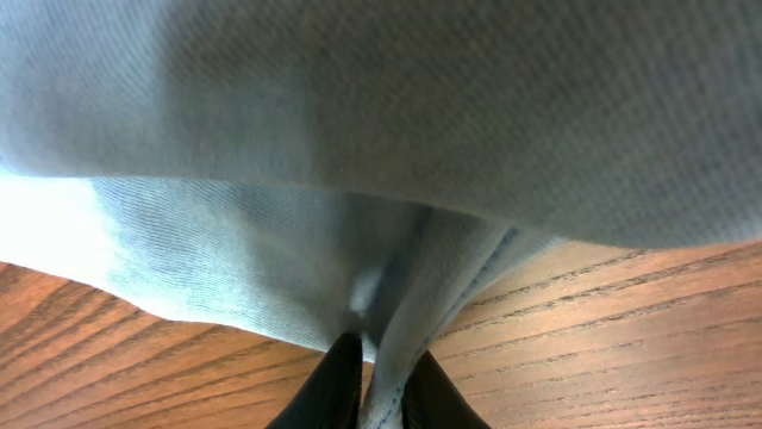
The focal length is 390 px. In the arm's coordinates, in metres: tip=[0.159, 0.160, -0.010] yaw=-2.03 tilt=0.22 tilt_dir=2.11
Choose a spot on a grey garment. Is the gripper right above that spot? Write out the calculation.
Grey garment: pixel (350, 148)
Going straight down, the gripper lands at: (376, 354)
Error right in the picture ≈ -0.001 m
Error up in the picture ≈ 0.063 m
Picture right, in the arm's axes = (cos(yaw), sin(yaw)) = (cos(-2.03), sin(-2.03)) = (-0.443, -0.896)
Picture up, in the arm's axes = (-sin(yaw), cos(yaw)) = (0.896, -0.443)
Move = error right × picture right + error up × picture up = -0.001 × (-0.443, -0.896) + 0.063 × (0.896, -0.443) = (0.057, -0.027) m
Goal = tip + move = (0.159, 0.160) + (0.057, -0.027) = (0.216, 0.133) m
Length of the move = √(0.057² + (-0.027)²) = 0.063 m
Lined up (within 0.02 m)? 0.063 ≥ 0.02, so no
